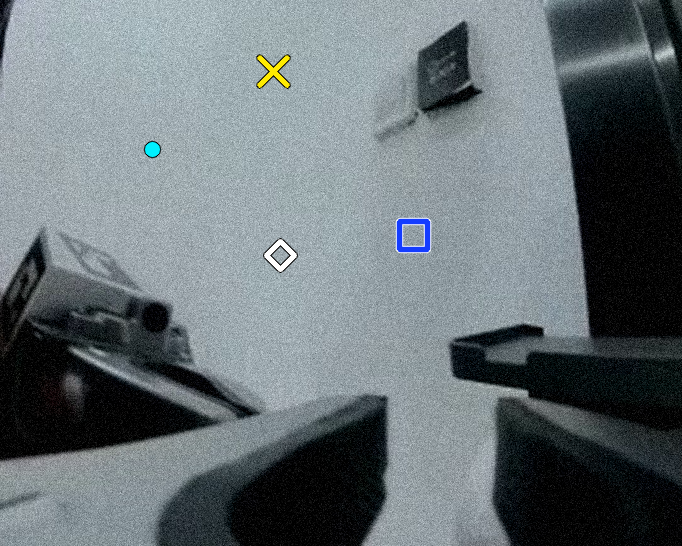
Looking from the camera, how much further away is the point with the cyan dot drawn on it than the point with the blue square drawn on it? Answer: The point with the cyan dot drawn on it is farther by 146.3 cm.
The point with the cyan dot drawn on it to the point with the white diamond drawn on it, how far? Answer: 154.2 cm
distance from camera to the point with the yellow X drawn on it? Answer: The point with the yellow X drawn on it sits about 87.3 cm away.
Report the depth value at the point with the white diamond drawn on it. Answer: Close to 78.2 cm.
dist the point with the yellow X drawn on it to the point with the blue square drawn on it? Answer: It's about 67.1 cm.
